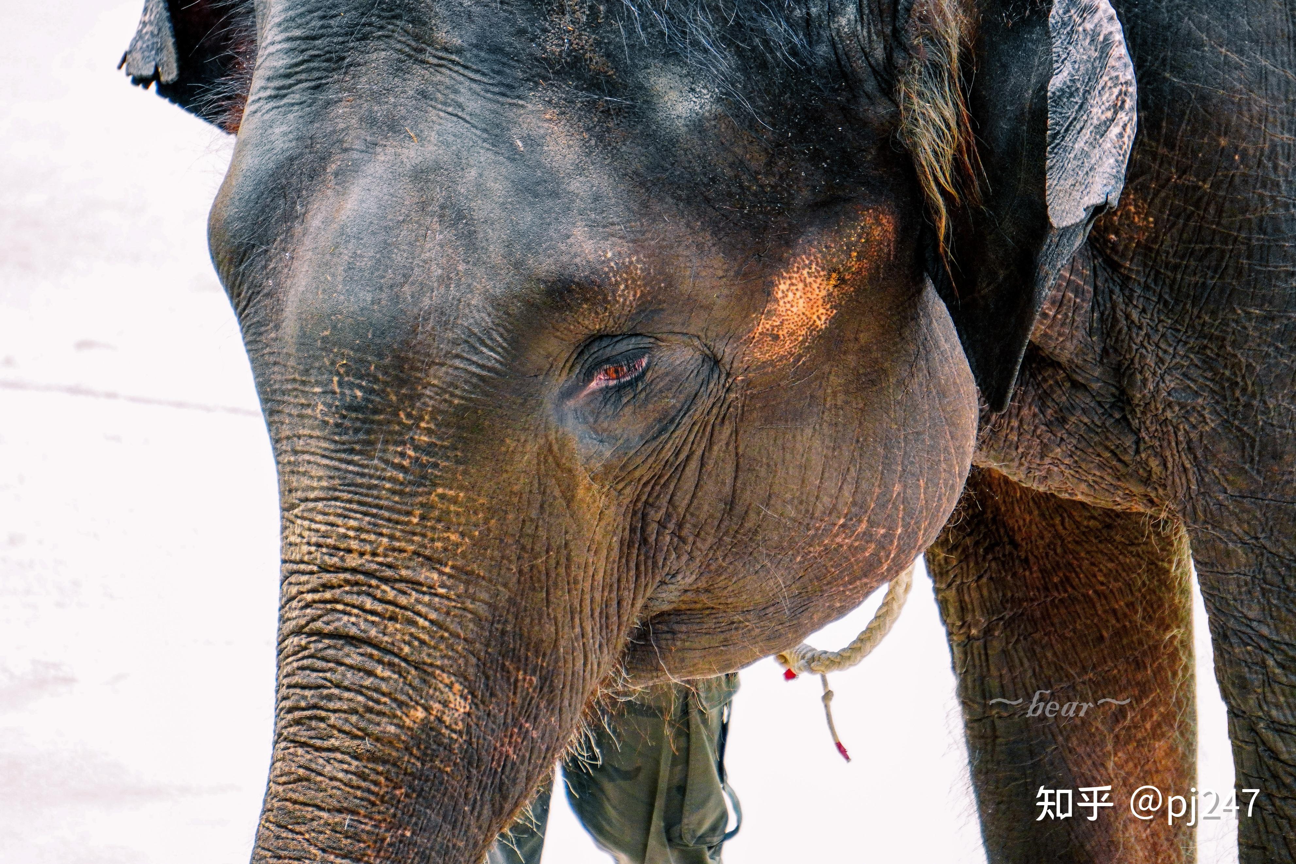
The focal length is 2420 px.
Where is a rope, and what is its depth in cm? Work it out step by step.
Position in the image: (853, 649)
Edges: (822, 680), (915, 561)
Apparent size = √((915 − 822)² + (680 − 561)²) = 151 px
Real size ≈ 14.0 cm
Depth = focal length × real size / apparent size = 2420 × 14.0 / 151 = 224.4 cm
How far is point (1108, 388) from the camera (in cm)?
186.6
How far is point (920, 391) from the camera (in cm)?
170.3
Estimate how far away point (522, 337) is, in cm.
149.5
